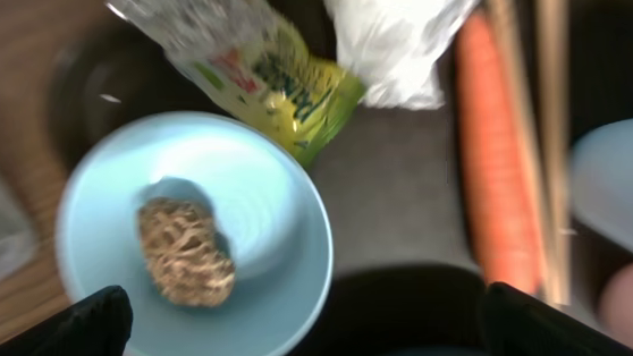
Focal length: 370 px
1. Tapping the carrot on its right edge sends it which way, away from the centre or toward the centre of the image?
toward the centre
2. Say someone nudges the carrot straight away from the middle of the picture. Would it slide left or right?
right
